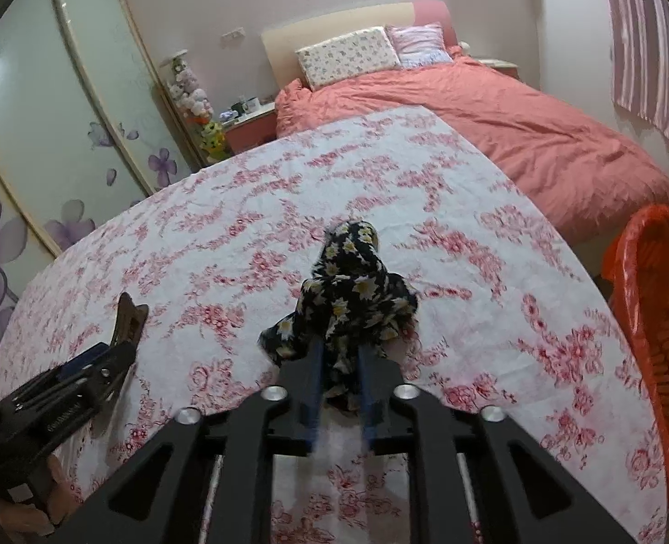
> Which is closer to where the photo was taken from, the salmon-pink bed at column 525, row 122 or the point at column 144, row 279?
The point at column 144, row 279 is closest.
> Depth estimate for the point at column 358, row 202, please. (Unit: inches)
The point at column 358, row 202 sits about 8.5 inches away.
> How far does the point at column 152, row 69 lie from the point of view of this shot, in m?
Approximately 1.436 meters.
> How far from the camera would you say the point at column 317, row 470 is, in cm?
About 10.3 centimeters.
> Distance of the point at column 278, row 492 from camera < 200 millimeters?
Yep.
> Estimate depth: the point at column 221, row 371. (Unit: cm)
Around 15.0 centimeters.
